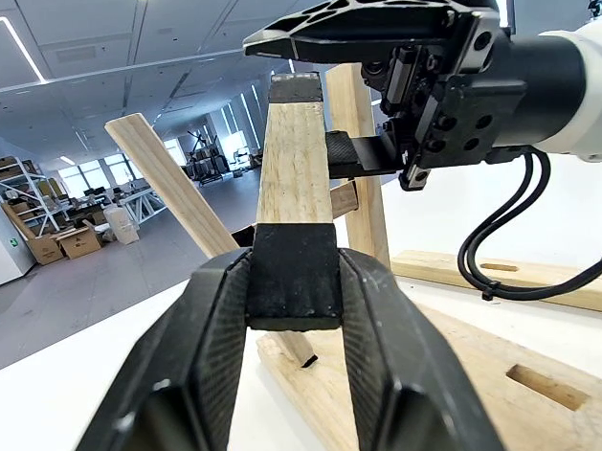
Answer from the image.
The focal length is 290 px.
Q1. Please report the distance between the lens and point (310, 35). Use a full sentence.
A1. The picture puts point (310, 35) at a depth of 5 inches.

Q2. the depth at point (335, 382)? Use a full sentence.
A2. The scene depth at point (335, 382) is 8 inches.

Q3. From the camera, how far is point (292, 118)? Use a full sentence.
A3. The z-distance from the camera to point (292, 118) is 5 inches.

